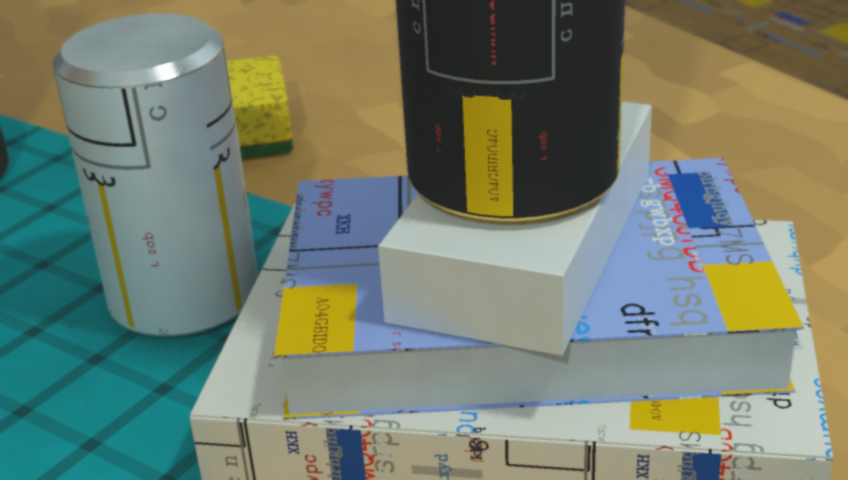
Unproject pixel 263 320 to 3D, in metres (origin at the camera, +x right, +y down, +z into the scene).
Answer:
(-0.061, 0.031, 0.474)

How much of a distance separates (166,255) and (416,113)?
14.4 centimetres

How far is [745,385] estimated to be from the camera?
1.379 feet

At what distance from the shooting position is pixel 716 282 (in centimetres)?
43.1

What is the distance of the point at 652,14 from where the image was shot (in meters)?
3.051

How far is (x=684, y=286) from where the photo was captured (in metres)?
0.430

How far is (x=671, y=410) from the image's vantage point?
0.416 meters

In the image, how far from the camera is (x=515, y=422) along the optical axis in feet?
1.362

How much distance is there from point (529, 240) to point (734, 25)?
2711mm

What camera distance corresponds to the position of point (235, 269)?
20.32 inches

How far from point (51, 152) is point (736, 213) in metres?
0.384

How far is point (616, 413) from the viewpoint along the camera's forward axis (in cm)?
41.6

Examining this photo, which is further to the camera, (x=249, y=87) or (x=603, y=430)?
(x=249, y=87)

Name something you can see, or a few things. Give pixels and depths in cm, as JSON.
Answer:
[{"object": "can", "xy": [159, 171], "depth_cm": 47.5}]

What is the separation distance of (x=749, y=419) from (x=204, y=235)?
223 mm

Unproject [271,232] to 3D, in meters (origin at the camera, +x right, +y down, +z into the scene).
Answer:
(-0.073, -0.004, 0.590)

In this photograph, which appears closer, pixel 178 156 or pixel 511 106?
pixel 511 106

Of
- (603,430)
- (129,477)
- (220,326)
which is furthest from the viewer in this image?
(220,326)
